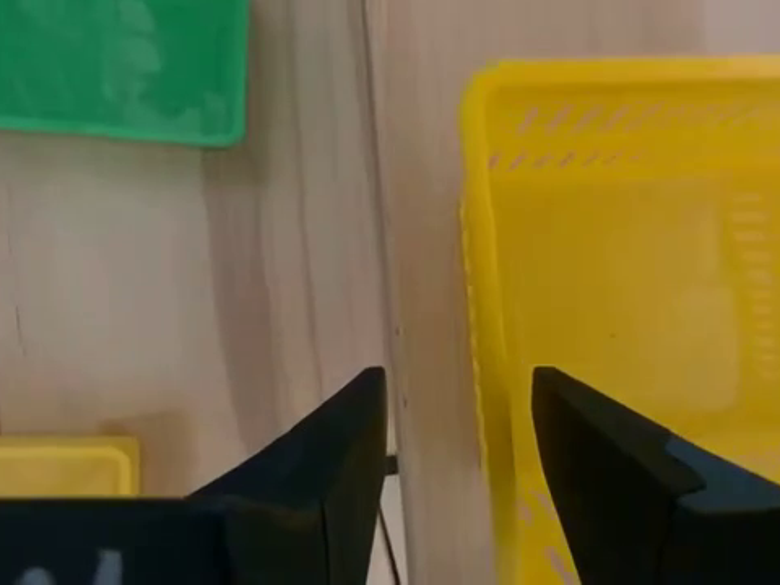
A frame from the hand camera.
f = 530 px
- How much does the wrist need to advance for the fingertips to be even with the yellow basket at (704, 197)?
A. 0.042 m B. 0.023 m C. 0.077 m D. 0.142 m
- C
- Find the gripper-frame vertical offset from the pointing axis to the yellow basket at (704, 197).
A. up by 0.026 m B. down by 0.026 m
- A
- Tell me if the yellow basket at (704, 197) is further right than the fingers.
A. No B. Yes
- B
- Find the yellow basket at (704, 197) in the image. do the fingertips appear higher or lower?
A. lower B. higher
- A
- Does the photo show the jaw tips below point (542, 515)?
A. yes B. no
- B
